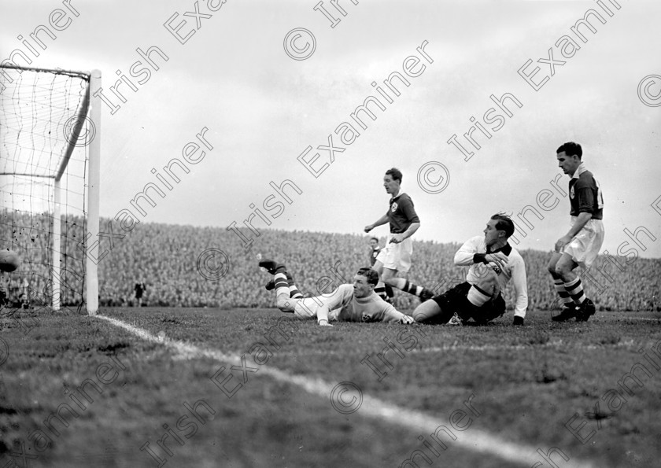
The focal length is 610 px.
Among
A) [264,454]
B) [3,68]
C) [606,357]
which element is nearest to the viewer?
[264,454]

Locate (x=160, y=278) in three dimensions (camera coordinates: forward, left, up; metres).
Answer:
(14.97, 4.21, -1.09)

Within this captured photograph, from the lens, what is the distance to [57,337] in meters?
5.24

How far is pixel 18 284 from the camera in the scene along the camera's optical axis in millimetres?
12789

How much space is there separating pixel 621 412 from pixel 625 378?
64cm

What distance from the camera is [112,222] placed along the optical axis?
15398 millimetres

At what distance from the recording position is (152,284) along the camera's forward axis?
48.8 ft

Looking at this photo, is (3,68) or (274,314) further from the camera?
(274,314)

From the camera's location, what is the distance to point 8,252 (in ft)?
27.3

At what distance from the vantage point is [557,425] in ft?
8.59

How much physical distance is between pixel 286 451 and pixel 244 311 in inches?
387

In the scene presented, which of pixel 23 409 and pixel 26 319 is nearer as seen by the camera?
pixel 23 409

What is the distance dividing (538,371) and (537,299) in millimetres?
13349

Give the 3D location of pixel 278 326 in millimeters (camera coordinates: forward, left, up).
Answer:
(6102, 519, -935)

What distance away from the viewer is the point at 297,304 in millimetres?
7660

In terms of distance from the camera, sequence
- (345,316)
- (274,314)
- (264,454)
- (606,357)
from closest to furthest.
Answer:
(264,454) < (606,357) < (345,316) < (274,314)

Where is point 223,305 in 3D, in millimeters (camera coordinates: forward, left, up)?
(15016, 2643, -1775)

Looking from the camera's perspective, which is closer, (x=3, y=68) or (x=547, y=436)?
(x=547, y=436)

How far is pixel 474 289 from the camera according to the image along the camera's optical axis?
654cm

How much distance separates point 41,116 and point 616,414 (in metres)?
9.18

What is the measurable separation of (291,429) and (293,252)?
13.5 m

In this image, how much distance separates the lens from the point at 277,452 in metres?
2.33

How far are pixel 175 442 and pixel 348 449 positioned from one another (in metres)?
0.70
